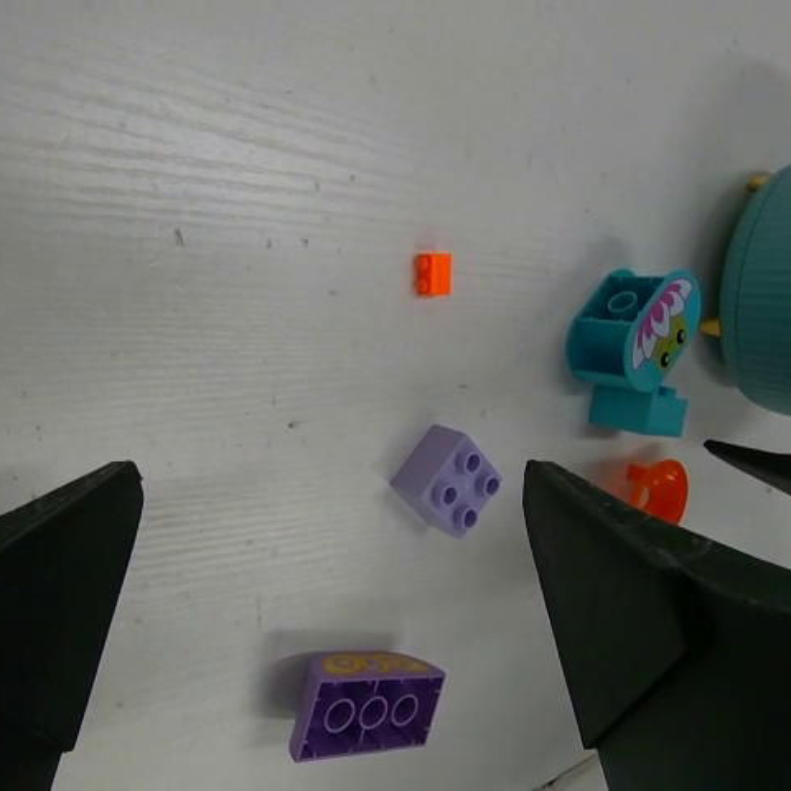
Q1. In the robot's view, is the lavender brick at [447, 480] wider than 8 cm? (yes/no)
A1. no

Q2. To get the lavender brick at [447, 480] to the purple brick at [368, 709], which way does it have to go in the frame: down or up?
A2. down

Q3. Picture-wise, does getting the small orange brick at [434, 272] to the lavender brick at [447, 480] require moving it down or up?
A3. down

